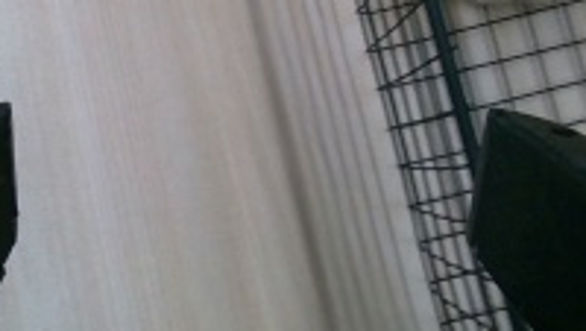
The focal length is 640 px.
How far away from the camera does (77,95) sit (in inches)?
8.31

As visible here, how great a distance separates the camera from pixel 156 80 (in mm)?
214

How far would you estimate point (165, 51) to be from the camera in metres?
0.215

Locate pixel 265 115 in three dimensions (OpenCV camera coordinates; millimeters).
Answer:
(-10, -17, 218)

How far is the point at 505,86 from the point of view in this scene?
0.743 feet

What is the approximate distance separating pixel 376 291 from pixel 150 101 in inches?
3.85

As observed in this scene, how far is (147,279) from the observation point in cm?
21.3

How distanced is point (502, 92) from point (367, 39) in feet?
0.156

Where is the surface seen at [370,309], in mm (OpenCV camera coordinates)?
(24, 46, 221)

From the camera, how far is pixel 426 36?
8.81 inches

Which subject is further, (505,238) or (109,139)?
(109,139)

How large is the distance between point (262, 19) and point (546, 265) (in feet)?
0.490

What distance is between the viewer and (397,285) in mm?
222

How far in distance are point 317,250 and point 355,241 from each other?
1.3 cm

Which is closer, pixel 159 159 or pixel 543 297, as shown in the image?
pixel 543 297

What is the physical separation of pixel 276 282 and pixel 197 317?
29mm

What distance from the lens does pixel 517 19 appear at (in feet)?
0.744

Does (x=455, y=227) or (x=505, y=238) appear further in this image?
(x=455, y=227)

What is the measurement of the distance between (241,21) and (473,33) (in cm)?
7.8

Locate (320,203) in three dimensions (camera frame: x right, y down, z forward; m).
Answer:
(0.008, 0.012, 0.220)

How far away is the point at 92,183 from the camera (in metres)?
0.211
